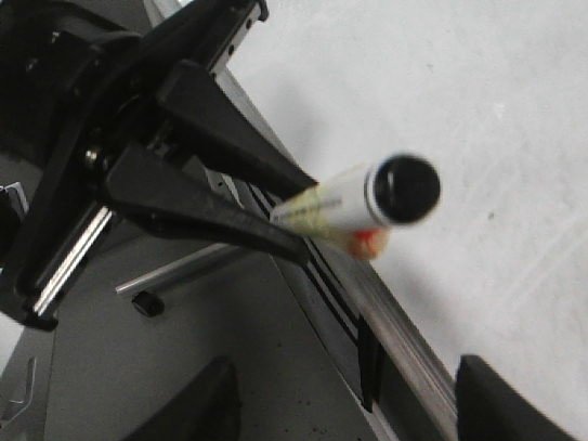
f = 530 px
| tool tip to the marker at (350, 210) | 1.6 inches |
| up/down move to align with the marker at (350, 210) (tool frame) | up by 1.4 inches |
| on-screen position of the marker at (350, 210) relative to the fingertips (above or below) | above |
